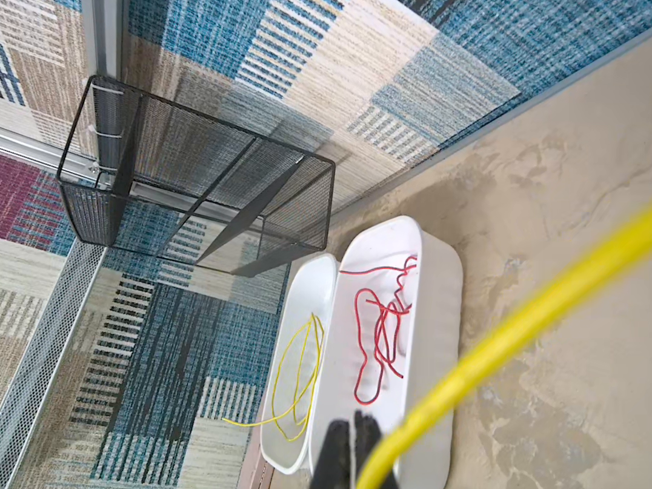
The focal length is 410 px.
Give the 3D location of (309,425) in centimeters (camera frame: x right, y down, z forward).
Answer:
(-1.5, 17.9, 45.6)

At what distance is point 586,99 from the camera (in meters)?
0.32

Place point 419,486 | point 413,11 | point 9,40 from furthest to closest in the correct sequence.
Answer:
1. point 9,40
2. point 413,11
3. point 419,486

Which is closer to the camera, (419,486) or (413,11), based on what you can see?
(419,486)

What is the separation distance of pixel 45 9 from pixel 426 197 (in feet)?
1.52

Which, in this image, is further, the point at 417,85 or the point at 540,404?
the point at 417,85

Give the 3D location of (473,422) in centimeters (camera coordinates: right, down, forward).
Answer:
(12.3, 13.6, 34.3)

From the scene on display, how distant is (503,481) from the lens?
0.995 ft

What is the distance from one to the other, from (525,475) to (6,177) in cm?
89.7

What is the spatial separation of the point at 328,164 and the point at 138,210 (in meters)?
0.47

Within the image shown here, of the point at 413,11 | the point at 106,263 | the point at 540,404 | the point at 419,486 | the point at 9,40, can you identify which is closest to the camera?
the point at 540,404

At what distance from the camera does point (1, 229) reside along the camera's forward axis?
2.467ft

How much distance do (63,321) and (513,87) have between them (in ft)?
2.49

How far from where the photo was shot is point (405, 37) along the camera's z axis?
38.0 centimetres

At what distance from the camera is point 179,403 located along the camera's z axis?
0.83 metres

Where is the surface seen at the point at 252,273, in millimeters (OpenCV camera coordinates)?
(-132, 46, 766)

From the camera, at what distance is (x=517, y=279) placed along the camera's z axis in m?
0.34

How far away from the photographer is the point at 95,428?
2.506 feet

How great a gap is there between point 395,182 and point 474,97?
198 mm

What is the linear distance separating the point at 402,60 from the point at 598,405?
32.6 centimetres

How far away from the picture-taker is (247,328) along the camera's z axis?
0.90 m

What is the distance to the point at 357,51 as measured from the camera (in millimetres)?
411
